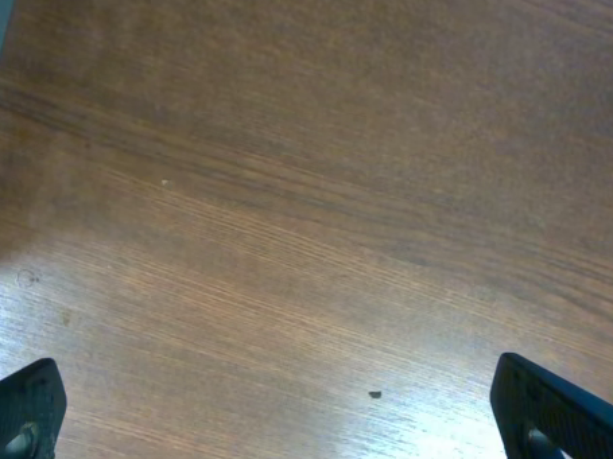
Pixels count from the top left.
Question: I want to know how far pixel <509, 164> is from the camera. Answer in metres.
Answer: 0.289 m

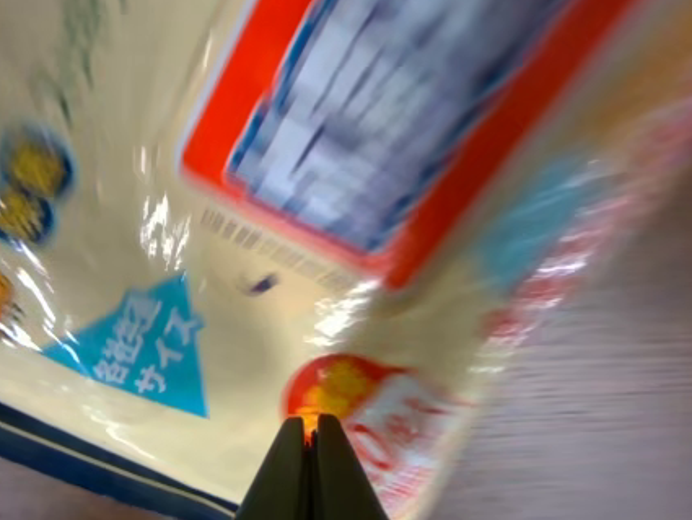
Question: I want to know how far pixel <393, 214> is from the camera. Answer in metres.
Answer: 0.122 m

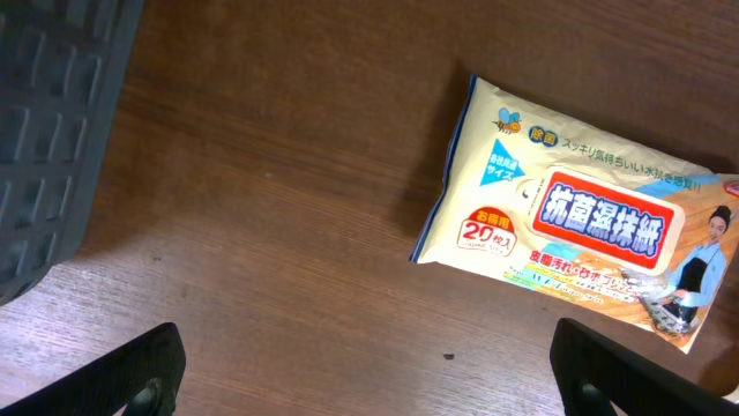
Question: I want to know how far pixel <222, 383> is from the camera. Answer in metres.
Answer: 0.291 m

